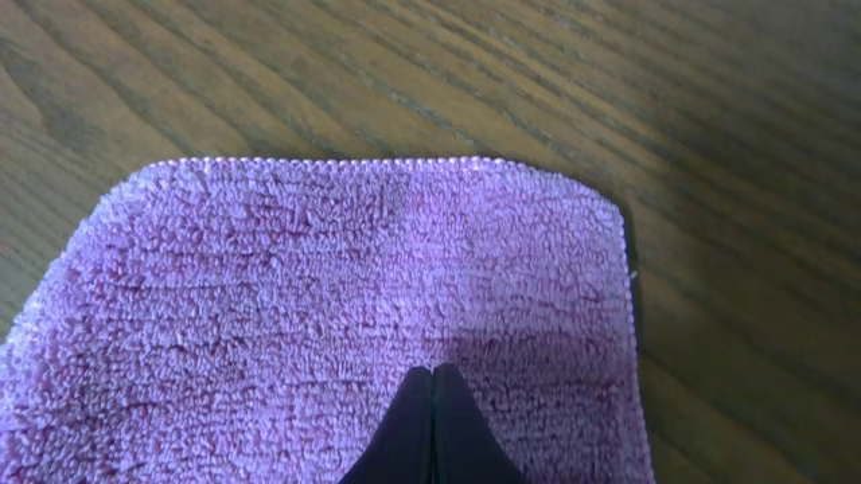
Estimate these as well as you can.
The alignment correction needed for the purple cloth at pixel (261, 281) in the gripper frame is four centimetres left and one centimetre up.
